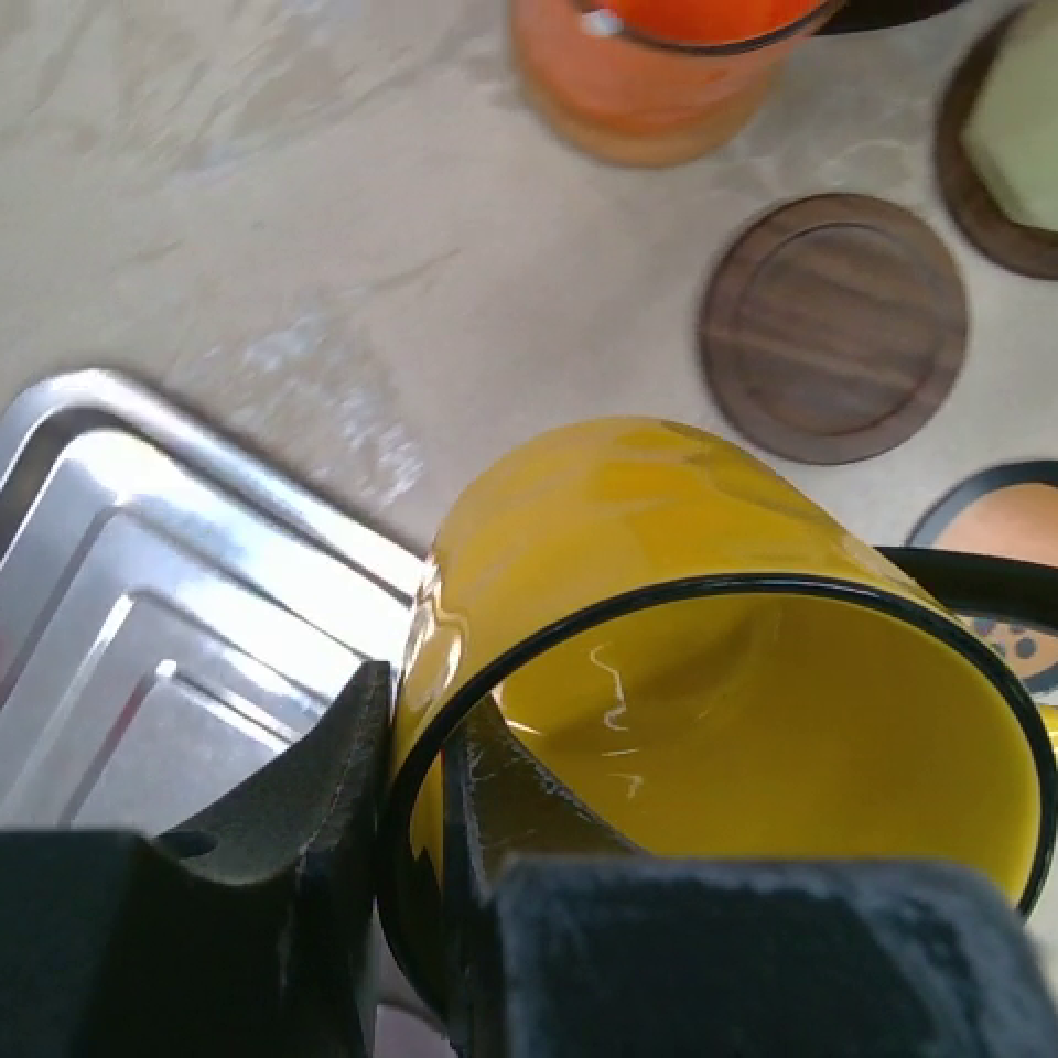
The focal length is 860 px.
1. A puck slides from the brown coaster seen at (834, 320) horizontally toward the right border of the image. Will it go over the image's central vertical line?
no
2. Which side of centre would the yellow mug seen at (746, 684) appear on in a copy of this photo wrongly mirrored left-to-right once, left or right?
left
